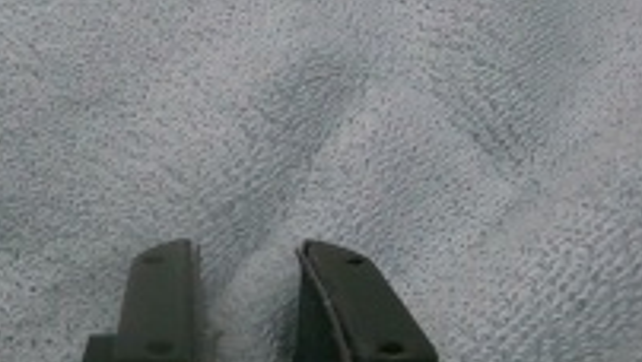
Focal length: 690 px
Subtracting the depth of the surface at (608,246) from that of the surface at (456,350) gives -1 in.
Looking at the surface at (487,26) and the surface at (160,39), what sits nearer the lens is the surface at (160,39).
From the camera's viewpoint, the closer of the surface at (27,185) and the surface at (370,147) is the surface at (27,185).
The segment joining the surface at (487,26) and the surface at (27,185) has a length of 5 in.
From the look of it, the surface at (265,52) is 6 in from the camera.
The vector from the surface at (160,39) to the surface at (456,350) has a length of 4 in.
